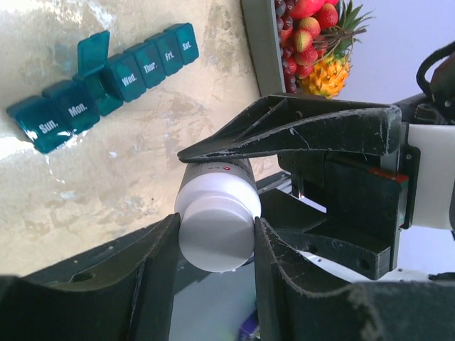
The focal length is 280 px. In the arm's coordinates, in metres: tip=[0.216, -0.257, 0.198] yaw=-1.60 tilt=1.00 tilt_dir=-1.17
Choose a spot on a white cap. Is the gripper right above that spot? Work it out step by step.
White cap: at (217, 230)
Spot straight below the gripper: (61, 149)
Offset right in the picture: about -0.012 m (as if seen from straight overhead; perspective puts the point's pixel right of the landing spot)
Offset up in the picture: about 0.004 m
Picture right, in the arm's axes = (cos(yaw), sin(yaw)) = (cos(-1.60), sin(-1.60)) = (-0.029, -1.000)
Picture up, in the arm's axes = (-sin(yaw), cos(yaw)) = (1.000, -0.029)
Move = offset right * picture right + offset up * picture up = -0.012 * (-0.029, -1.000) + 0.004 * (1.000, -0.029) = (0.004, 0.012) m
Goal = tip + move = (0.216, -0.257) + (0.004, 0.012) = (0.220, -0.245) m
Length of the move = sqrt(0.004^2 + 0.012^2) = 0.013 m
Lined up (within 0.02 m)? 0.013 < 0.02, so yes
